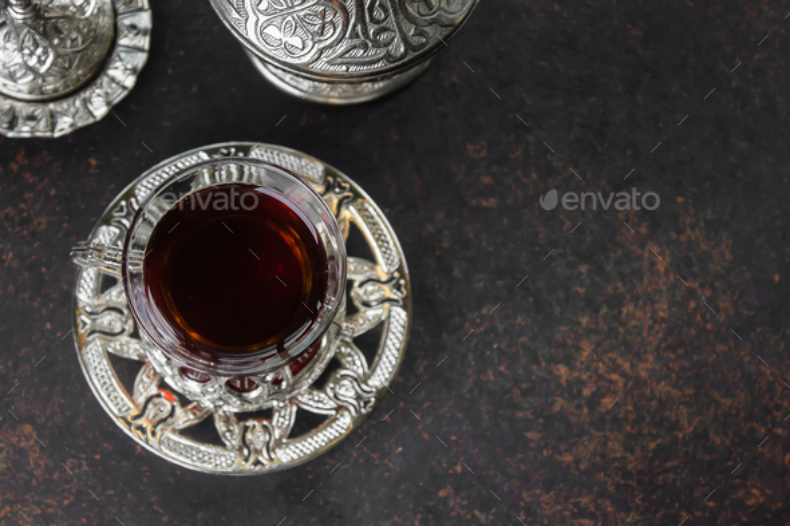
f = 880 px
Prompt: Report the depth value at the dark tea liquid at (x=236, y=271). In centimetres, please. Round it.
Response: Around 26cm

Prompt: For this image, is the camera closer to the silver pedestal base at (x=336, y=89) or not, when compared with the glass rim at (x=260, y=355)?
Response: No

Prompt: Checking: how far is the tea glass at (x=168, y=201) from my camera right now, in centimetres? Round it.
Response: Around 25cm

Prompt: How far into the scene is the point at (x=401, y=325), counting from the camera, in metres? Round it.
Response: Around 0.28m

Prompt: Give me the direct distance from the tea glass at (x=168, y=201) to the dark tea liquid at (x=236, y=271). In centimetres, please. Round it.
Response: Around 3cm

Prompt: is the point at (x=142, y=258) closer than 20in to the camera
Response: Yes

